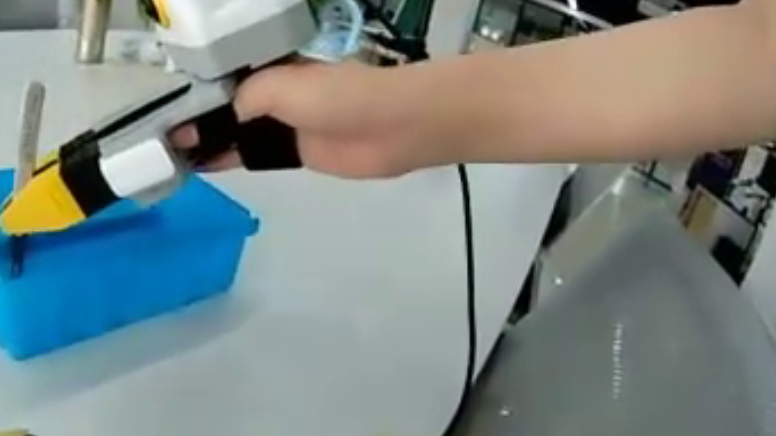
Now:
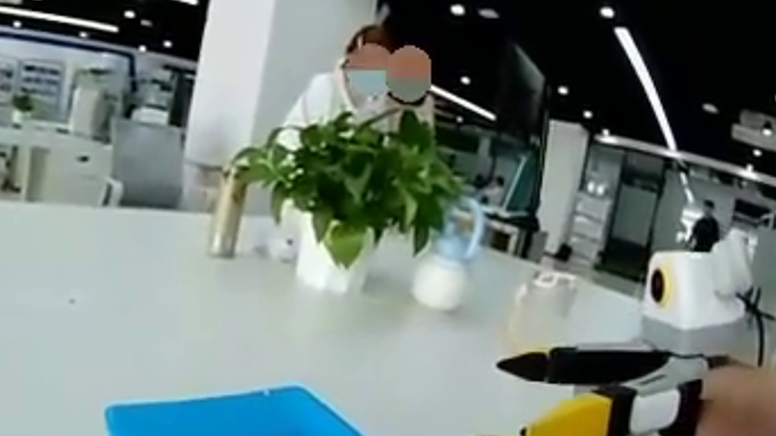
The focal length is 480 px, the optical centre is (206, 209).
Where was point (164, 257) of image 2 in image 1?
[30, 67]
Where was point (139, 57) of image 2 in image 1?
out of view
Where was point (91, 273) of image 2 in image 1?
out of view
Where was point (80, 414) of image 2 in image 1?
out of view
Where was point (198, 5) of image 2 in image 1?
out of view
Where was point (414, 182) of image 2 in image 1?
out of view
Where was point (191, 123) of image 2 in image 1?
out of view
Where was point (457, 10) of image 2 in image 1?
out of view
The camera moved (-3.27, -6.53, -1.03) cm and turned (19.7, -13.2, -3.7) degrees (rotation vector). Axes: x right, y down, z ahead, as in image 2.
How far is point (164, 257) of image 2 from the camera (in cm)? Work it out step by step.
Same point in image 1: (30, 67)
Lens distortion: too large to triangulate
Depth by eye ~ 86.7 cm
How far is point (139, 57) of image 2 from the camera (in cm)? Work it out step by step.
Same point in image 1: out of view, so can't triangulate
Depth by eye ~ 510.8 cm
